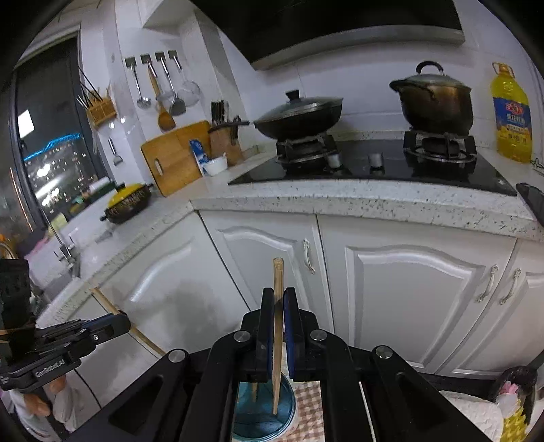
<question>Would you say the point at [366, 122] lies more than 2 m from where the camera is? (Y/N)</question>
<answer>N</answer>
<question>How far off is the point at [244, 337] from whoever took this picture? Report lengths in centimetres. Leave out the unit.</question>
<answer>8.1</answer>
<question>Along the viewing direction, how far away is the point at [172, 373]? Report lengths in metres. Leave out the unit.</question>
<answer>0.057</answer>
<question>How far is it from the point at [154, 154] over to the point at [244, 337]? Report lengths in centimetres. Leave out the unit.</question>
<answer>95.0</answer>
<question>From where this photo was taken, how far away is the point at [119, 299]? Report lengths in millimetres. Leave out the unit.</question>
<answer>493</answer>
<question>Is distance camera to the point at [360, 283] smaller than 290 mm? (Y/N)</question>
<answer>N</answer>
